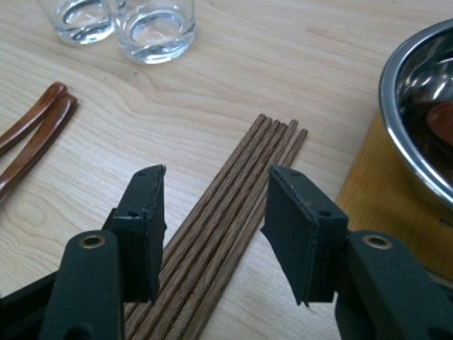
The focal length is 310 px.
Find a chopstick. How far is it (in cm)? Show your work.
Pixel: (217, 230)
Edges: (190, 215), (243, 250)
Span in pixels = sqrt((243 - 190)^2 + (250 - 215)^2) = 64 px
Physical span: about 3.3 cm
Depth = focal length * physical span / span in pixels = 310 * 3.3 / 64 = 16.0 cm
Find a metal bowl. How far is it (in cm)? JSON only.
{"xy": [438, 67], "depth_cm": 16.2}
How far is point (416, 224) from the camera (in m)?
0.151
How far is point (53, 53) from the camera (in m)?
0.266
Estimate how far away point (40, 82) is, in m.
0.247
